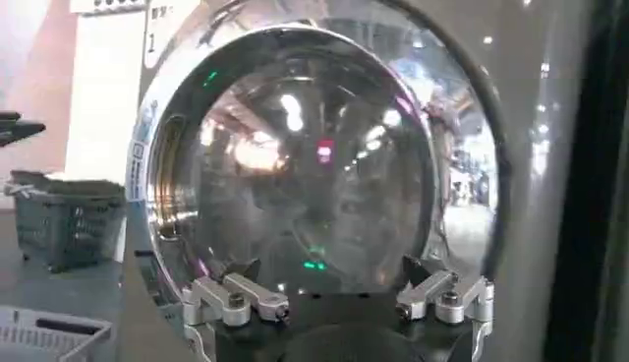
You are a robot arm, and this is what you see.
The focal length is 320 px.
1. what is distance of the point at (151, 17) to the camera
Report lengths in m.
0.52 metres
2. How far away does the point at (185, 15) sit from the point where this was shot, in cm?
51 centimetres
